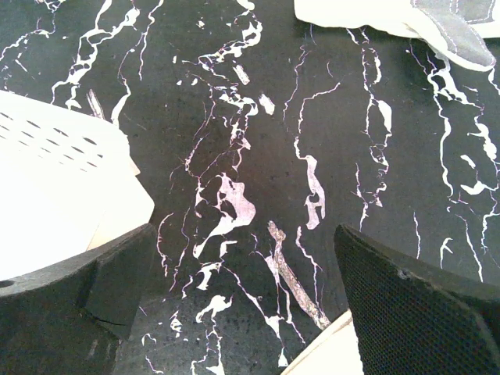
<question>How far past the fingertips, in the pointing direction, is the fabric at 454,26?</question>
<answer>16.2 centimeters</answer>
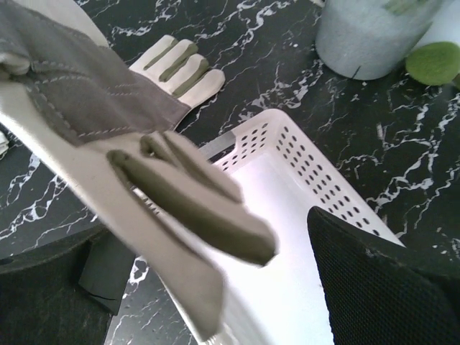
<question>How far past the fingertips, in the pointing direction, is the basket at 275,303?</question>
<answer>1.8 centimeters</answer>
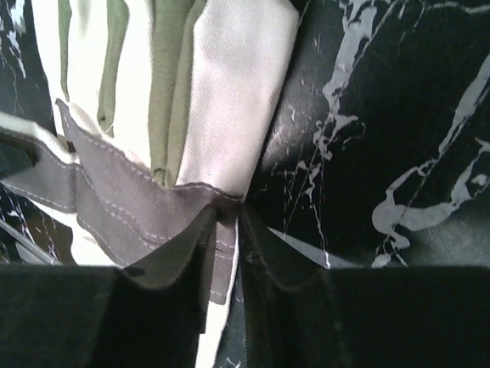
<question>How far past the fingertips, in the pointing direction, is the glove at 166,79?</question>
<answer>1.7 centimeters</answer>
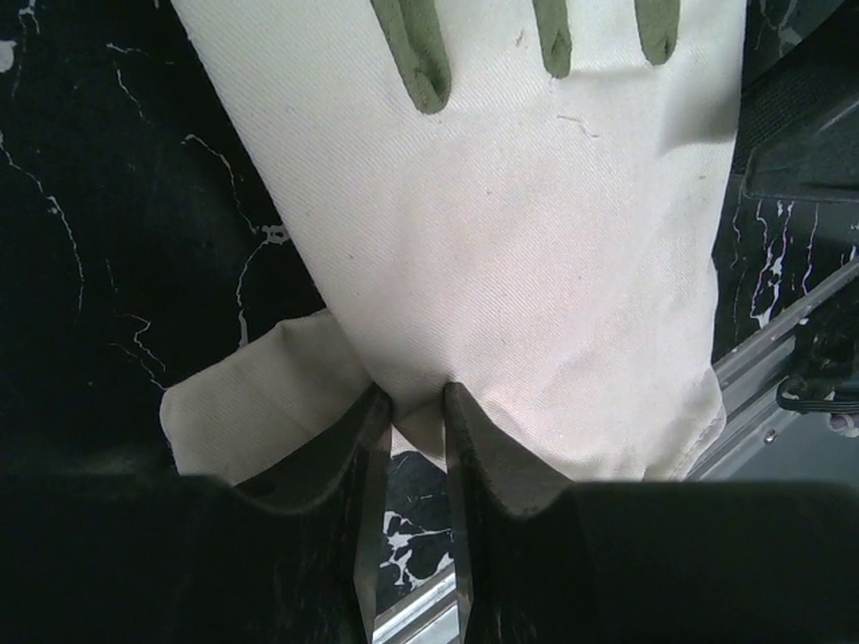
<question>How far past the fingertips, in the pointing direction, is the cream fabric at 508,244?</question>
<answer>2.2 centimeters</answer>
